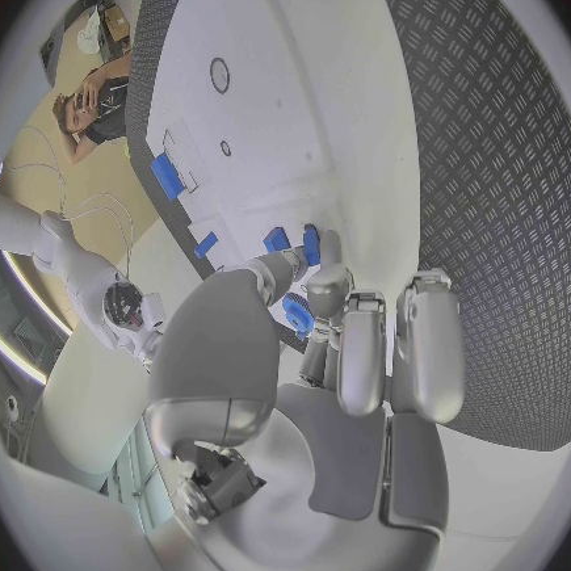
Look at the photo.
1. Depth check: is the surface at (305, 139) in front of the surface at (183, 273) from the camera's point of view?
yes
2. What's the camera depth reading for the surface at (154, 259)?
144.0 cm
3. how far is it the surface at (382, 206) to the surface at (154, 259)
188.8 cm
4. How far from the camera would you say the surface at (382, 206) is?
9.0 cm
5. does the surface at (172, 117) exceed 35 cm in distance from the camera
no
6. what depth is the surface at (263, 143) at
10.9 cm
7. Estimate how far the surface at (305, 139) lies from the surface at (263, 143) in the physical scene.
3.4 cm
